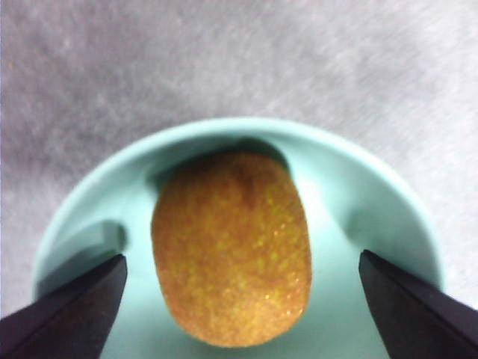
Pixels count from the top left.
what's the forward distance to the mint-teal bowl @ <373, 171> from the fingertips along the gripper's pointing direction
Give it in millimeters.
9 mm
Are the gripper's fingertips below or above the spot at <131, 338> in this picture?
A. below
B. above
B
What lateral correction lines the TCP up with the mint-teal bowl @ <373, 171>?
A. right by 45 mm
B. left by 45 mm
A
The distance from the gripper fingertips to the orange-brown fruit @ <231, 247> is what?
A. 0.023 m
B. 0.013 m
A
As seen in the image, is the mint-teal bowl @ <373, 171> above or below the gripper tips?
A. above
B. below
A
